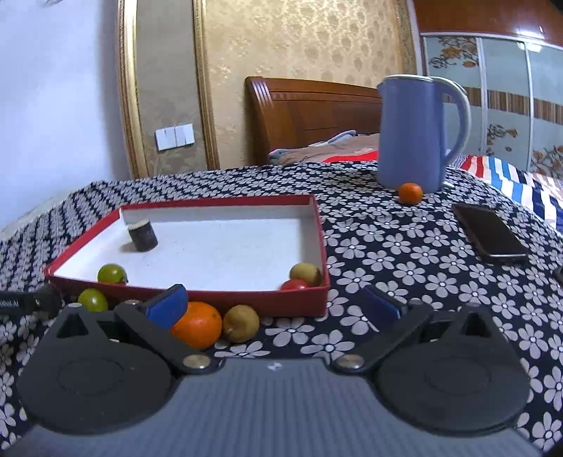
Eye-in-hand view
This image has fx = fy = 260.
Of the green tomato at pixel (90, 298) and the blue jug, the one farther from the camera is the blue jug.
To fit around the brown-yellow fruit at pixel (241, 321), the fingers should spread 28 millimetres.
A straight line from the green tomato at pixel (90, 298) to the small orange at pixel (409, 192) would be 466 millimetres long.
